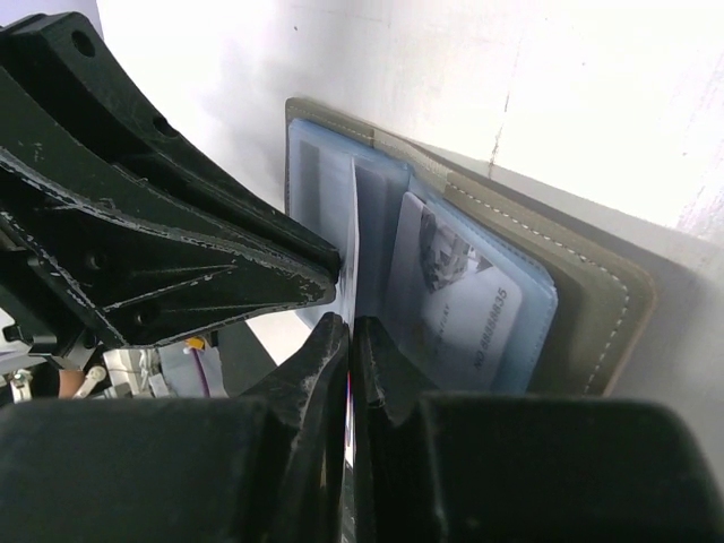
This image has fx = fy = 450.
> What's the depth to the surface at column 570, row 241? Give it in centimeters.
10.4 centimeters
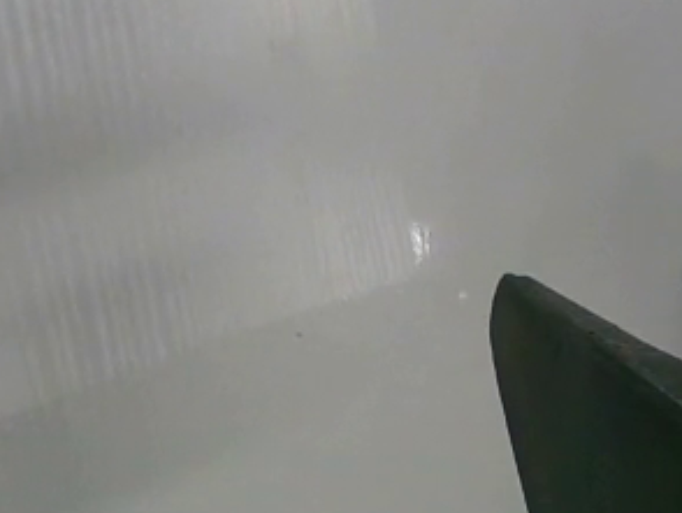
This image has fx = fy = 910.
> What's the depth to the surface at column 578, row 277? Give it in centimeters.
42.4 centimeters
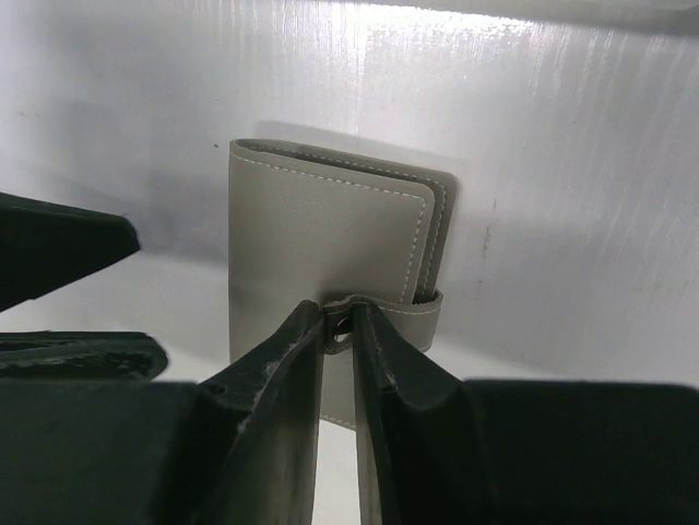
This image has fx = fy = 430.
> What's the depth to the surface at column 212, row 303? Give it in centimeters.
20.1 centimeters
